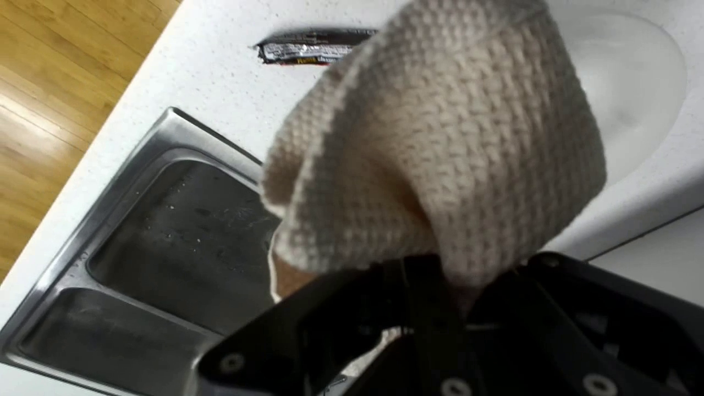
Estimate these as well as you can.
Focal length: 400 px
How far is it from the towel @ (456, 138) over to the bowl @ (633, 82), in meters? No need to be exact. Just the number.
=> 0.41
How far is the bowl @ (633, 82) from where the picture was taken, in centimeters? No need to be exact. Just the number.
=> 41
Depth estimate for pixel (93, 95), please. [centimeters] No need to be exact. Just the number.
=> 159
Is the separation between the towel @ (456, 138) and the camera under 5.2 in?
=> yes
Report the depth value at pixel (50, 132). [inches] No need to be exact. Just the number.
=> 68
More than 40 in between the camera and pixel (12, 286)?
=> no
